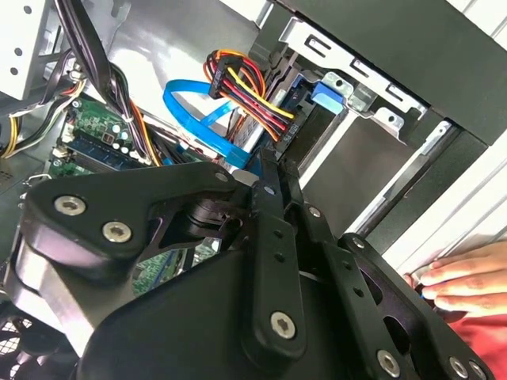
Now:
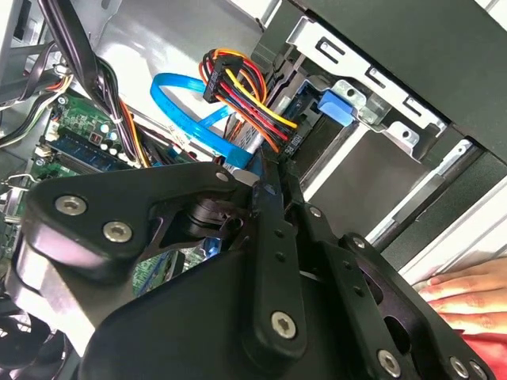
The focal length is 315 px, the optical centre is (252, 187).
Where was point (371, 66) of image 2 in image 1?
[354, 58]
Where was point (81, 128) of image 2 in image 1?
[94, 129]
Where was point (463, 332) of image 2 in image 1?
[466, 314]
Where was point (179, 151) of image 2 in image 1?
[186, 147]
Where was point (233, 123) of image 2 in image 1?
[236, 117]
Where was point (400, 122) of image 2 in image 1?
[385, 107]
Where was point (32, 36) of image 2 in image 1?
[47, 45]
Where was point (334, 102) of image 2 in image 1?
[325, 93]
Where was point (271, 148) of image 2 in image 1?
[271, 139]
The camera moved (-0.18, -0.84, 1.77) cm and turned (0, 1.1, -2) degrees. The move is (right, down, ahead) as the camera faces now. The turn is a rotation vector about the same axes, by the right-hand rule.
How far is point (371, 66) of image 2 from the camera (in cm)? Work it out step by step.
In image 1: (354, 58)
Lens distortion: small
Corrected for the turn = (354, 58) rotated by (0, -1.1, 2) degrees = (352, 62)
Shift in x = 352 − 371 = -19 px
Pixels from centre = 352 − 252 = 100 px
Depth = (focal length × move right − pixels from centre × move ahead) ÷ shift = (315 × (-0.18) − 100 × 1.77) ÷ (-19) = (-56.7 − 177) ÷ (-19) = -233.7 ÷ (-19) = 12.3 cm
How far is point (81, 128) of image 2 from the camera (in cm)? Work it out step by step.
In image 1: (94, 129)
Lens distortion: small
Corrected for the turn = (94, 129) rotated by (0, -1.1, 2) degrees = (89, 123)
Shift in x = 89 − 81 = 8 px, too small to triangulate
Estimated depth ≈ 29.6 cm
